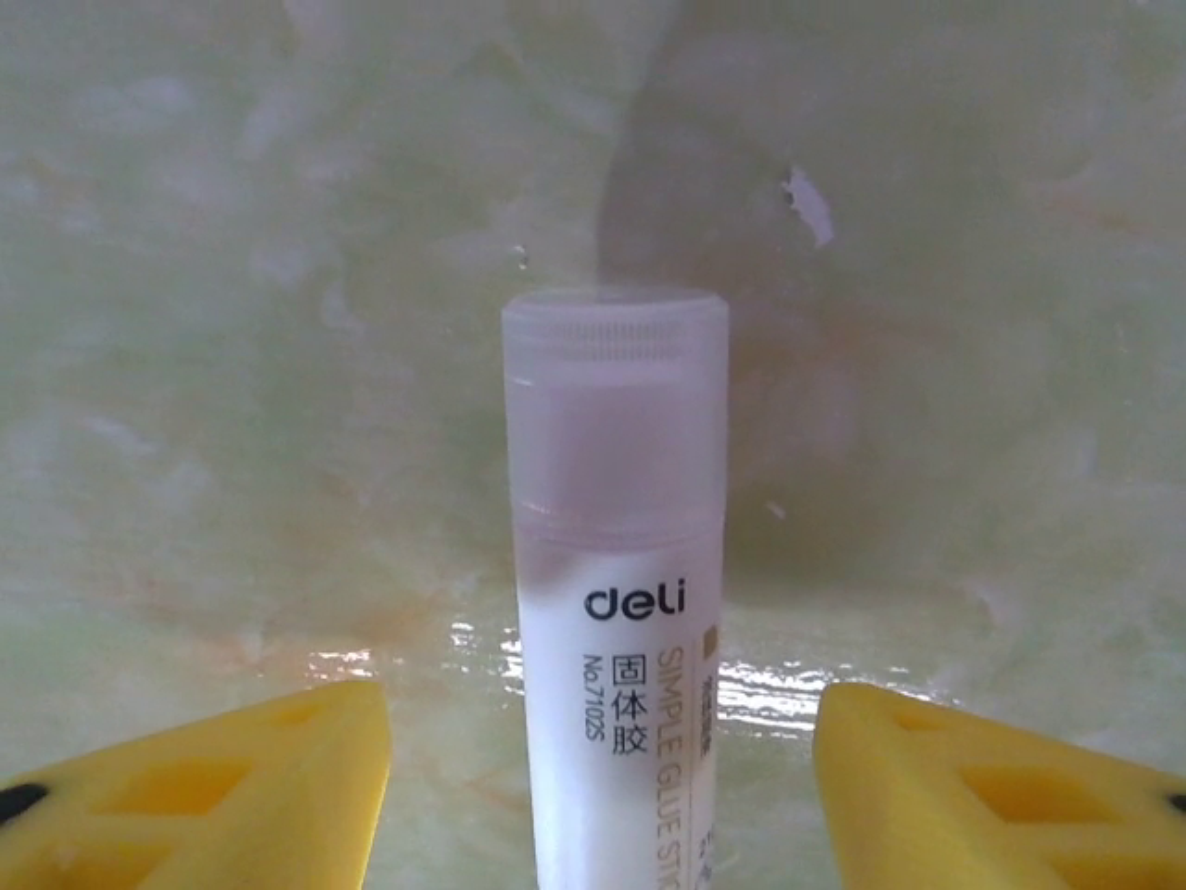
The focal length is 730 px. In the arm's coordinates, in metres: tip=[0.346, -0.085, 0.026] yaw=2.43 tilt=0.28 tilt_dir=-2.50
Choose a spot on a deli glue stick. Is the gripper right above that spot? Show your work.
Deli glue stick: pixel (618, 612)
Where the gripper would land: (601, 672)
Offset right in the image ≈ 0.000 m
Offset up in the image ≈ 0.015 m
Image right, in the arm's axes = (cos(yaw), sin(yaw)) = (cos(2.43), sin(2.43)) = (-0.757, 0.653)
Image up, in the arm's axes = (-sin(yaw), cos(yaw)) = (-0.653, -0.757)
Move = offset right * image right + offset up * image up = 0.000 * (-0.757, 0.653) + 0.015 * (-0.653, -0.757) = (-0.010, -0.011) m
New position = tip + move = (0.346, -0.085) + (-0.010, -0.011) = (0.336, -0.096) m
Distance to move = sqrt((-0.010)^2 + (-0.011)^2) = 0.015 m
Lined up (within 0.02 m)? 0.015 < 0.02, so yes
